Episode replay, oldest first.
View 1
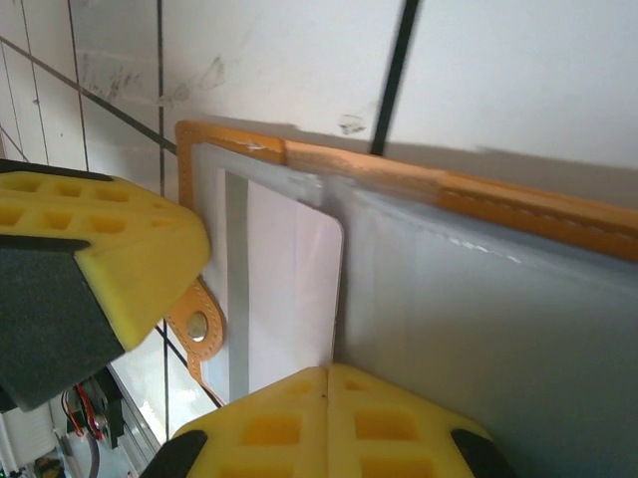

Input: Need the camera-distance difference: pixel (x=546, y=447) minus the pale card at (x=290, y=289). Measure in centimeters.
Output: -3.8 cm
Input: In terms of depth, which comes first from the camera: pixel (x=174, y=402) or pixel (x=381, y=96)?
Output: Pixel (x=381, y=96)
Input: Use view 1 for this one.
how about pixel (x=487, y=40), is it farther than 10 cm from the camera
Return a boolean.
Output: False
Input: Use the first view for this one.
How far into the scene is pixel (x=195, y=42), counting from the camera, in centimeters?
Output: 11.9 cm
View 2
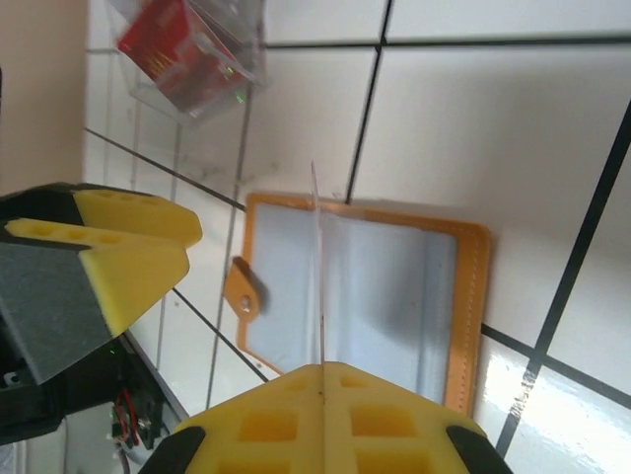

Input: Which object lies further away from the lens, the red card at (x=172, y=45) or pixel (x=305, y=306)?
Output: The red card at (x=172, y=45)
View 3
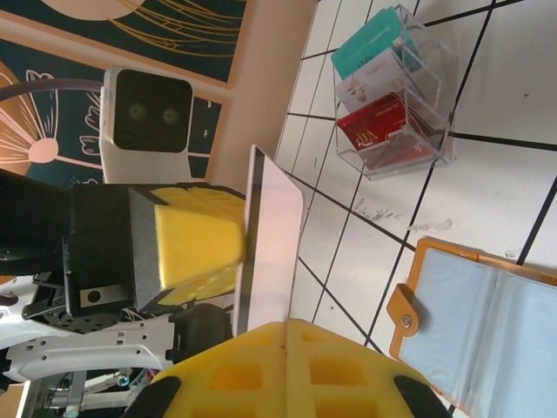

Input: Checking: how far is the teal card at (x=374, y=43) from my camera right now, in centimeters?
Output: 30.0 cm
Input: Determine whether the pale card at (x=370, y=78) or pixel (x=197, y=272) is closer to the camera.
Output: Pixel (x=197, y=272)
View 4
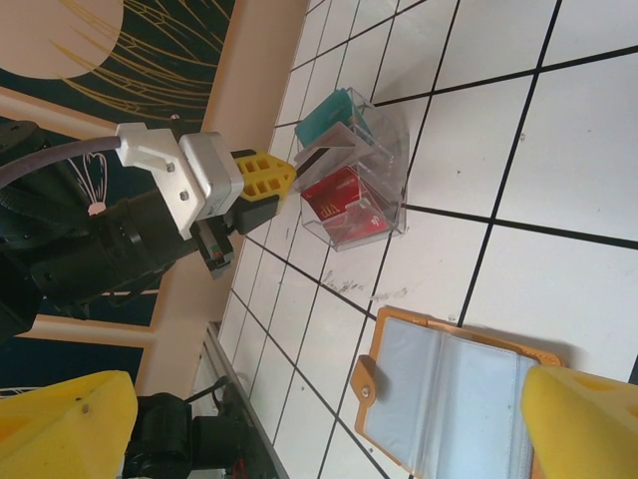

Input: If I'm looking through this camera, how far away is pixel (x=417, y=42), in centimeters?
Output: 37.1 cm
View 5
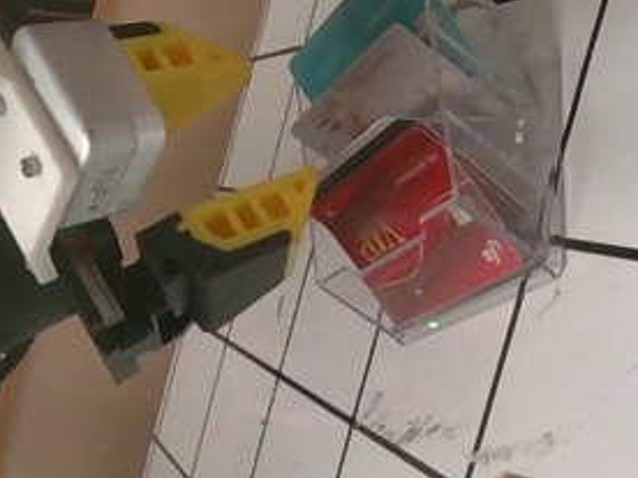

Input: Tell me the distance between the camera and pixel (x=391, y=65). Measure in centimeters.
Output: 34.5 cm
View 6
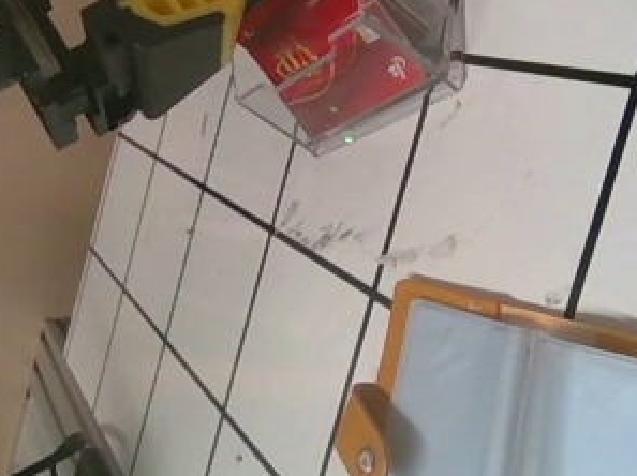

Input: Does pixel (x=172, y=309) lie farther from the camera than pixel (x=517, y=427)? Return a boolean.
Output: True
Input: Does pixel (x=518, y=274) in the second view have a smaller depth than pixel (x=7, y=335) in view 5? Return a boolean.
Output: True
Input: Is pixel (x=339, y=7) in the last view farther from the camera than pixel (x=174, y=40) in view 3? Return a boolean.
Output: False
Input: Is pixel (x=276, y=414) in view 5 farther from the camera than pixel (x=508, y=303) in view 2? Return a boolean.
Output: True
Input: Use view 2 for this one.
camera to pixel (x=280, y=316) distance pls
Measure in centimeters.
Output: 21.9 cm
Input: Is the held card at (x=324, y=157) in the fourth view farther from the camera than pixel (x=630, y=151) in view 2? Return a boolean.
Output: True
